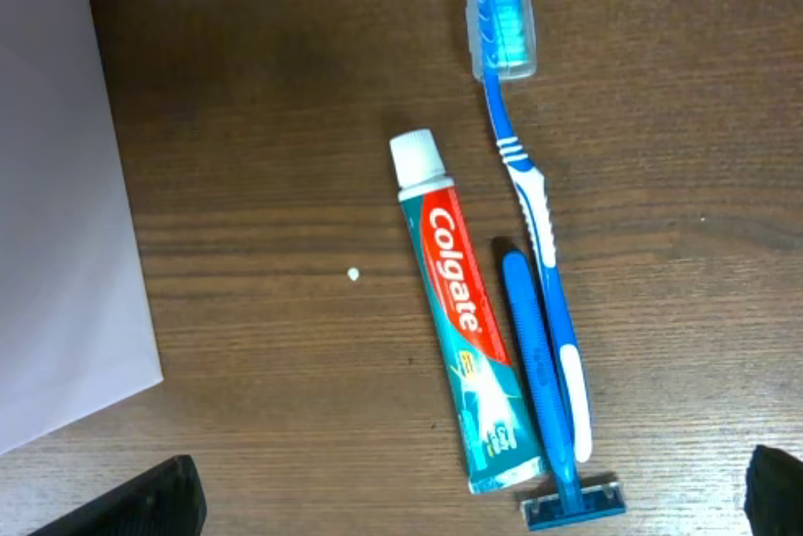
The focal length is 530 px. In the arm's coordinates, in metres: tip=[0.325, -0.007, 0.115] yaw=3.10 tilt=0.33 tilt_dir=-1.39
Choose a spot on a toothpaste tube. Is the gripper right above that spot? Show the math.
Toothpaste tube: at (500, 442)
Where the gripper would land: (477, 353)
Gap right in the image ≈ 0.010 m
Gap up in the image ≈ -0.037 m
Image right, in the arm's axes = (cos(yaw), sin(yaw)) = (cos(3.10), sin(3.10)) = (-0.999, 0.042)
Image up, in the arm's axes = (-sin(yaw), cos(yaw)) = (-0.042, -0.999)
Move = gap right × image right + gap up × image up = 0.010 × (-0.999, 0.042) + (-0.037) × (-0.042, -0.999) = (-0.008, 0.037) m
Goal = tip + move = (0.325, -0.007) + (-0.008, 0.037) = (0.317, 0.030) m
Length of the move = √((-0.008)² + 0.037²) = 0.038 m
Lined up (within 0.02 m)? 0.038 ≥ 0.02, so no
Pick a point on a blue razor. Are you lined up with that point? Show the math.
Blue razor: at (580, 504)
Where the gripper would land: (477, 353)
Gap right in the image ≈ 0.043 m
Gap up in the image ≈ -0.064 m
Image right, in the arm's axes = (cos(yaw), sin(yaw)) = (cos(3.10), sin(3.10)) = (-0.999, 0.042)
Image up, in the arm's axes = (-sin(yaw), cos(yaw)) = (-0.042, -0.999)
Move = gap right × image right + gap up × image up = 0.043 × (-0.999, 0.042) + (-0.064) × (-0.042, -0.999) = (-0.040, 0.066) m
Goal = tip + move = (0.325, -0.007) + (-0.040, 0.066) = (0.285, 0.059) m
Length of the move = √((-0.040)² + 0.066²) = 0.077 m
Lined up (within 0.02 m)? 0.077 ≥ 0.02, so no
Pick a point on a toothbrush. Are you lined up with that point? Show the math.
Toothbrush: at (504, 30)
Where the gripper would land: (477, 353)
Gap right in the image ≈ 0.008 m
Gap up in the image ≈ 0.118 m
Image right, in the arm's axes = (cos(yaw), sin(yaw)) = (cos(3.10), sin(3.10)) = (-0.999, 0.042)
Image up, in the arm's axes = (-sin(yaw), cos(yaw)) = (-0.042, -0.999)
Move = gap right × image right + gap up × image up = 0.008 × (-0.999, 0.042) + 0.118 × (-0.042, -0.999) = (-0.013, -0.118) m
Goal = tip + move = (0.325, -0.007) + (-0.013, -0.118) = (0.312, -0.125) m
Length of the move = √((-0.013)² + (-0.118)²) = 0.119 m
Lined up (within 0.02 m)? 0.119 ≥ 0.02, so no
